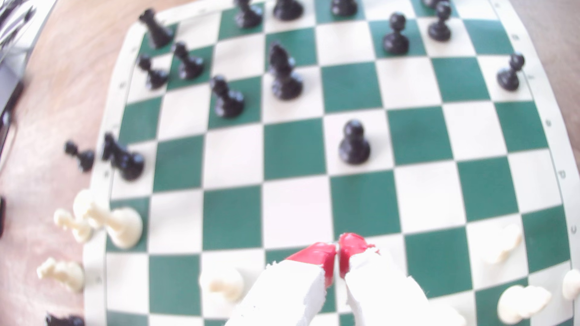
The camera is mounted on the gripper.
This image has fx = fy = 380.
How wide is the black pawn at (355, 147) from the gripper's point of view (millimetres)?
15
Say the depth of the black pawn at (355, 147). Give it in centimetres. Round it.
20
